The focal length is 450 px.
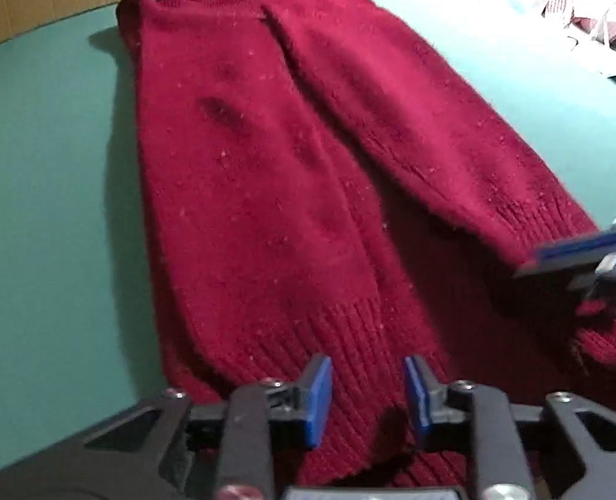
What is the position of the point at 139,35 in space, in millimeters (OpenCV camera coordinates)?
(-172, -208, 387)

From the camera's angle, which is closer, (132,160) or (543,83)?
(132,160)

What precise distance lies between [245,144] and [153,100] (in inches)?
3.76

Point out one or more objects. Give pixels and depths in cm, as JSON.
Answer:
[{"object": "dark red knit sweater", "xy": [301, 167], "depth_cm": 23.6}]

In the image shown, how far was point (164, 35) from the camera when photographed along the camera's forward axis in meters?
0.37

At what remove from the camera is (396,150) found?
0.781ft

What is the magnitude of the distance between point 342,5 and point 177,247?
1.075 ft

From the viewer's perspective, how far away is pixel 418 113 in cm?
25.9

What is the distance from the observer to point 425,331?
0.568ft

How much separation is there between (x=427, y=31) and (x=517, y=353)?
0.37 metres

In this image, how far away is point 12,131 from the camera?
1.048 feet

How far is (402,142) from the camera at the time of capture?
24.2 cm

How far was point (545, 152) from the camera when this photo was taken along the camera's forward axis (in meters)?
0.28

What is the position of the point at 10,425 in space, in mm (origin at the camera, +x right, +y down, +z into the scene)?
(-140, 77, 161)

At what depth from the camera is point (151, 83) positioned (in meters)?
0.31

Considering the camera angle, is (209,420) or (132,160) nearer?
(209,420)

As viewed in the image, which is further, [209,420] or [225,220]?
[225,220]

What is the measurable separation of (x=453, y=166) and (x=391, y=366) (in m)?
0.12
